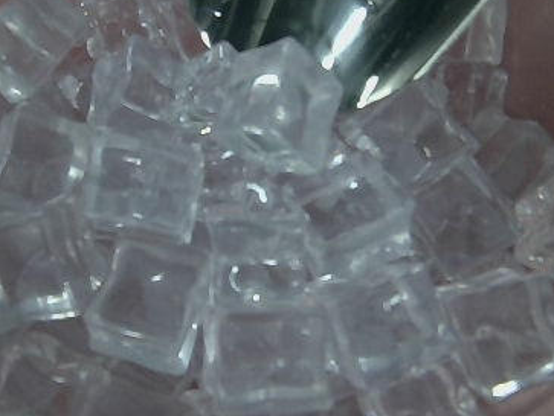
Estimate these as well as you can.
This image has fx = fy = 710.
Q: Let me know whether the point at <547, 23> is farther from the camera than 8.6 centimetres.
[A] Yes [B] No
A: [A] Yes
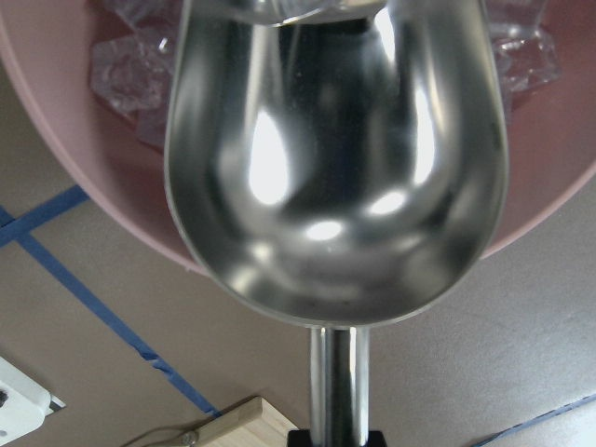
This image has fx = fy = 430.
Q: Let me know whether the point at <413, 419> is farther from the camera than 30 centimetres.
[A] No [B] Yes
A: [B] Yes
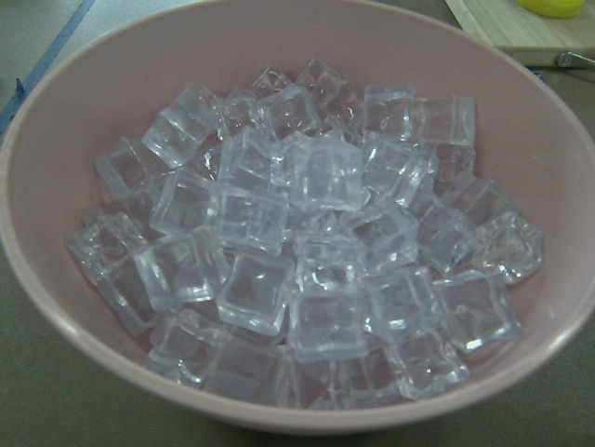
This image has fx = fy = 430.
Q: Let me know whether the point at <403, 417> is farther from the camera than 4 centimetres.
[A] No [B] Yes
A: [B] Yes
